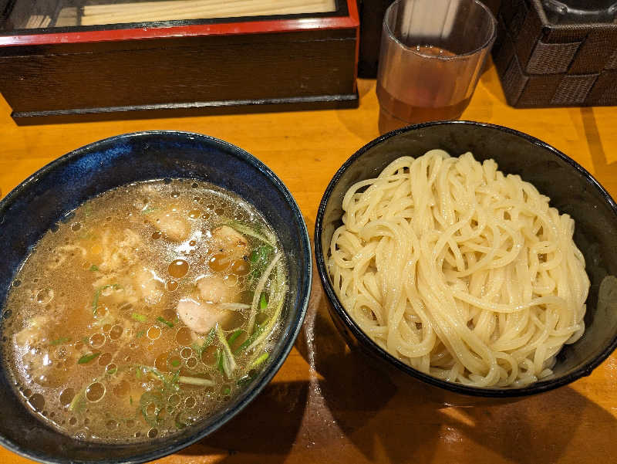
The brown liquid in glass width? Approx. 52 mm
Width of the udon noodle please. Approx. 152 mm
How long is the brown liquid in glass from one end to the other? Approx. 73 mm
